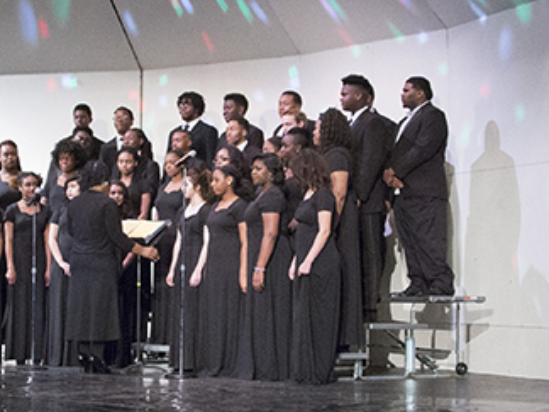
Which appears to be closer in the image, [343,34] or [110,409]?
[110,409]

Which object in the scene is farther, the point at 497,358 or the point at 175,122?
the point at 175,122

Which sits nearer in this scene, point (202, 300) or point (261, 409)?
point (261, 409)

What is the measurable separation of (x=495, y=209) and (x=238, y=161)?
5.71 feet

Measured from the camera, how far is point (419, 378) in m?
7.15

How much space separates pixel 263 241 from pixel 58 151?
2.15 metres

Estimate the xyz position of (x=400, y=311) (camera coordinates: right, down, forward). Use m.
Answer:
(0.91, 0.75, 8.13)

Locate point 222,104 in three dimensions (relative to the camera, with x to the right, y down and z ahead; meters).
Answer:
(-0.42, -0.83, 9.22)

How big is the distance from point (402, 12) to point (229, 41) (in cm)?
169

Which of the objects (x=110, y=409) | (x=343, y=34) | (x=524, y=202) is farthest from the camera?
(x=343, y=34)

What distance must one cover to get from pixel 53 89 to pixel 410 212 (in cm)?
380

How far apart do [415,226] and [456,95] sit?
976 millimetres

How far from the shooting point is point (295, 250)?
23.0 feet

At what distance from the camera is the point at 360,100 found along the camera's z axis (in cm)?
763

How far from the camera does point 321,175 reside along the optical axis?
7.02 meters

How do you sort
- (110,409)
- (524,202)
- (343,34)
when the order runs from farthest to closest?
(343,34)
(524,202)
(110,409)

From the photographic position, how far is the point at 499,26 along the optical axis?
730 cm

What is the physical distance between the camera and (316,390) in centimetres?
636

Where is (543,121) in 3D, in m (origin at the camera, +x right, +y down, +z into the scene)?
(1.64, -0.52, 6.89)

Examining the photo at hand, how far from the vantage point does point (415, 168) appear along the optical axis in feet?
24.4

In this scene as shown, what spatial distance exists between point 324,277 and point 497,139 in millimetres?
1488

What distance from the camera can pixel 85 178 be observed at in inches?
318

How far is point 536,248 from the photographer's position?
6.96 metres
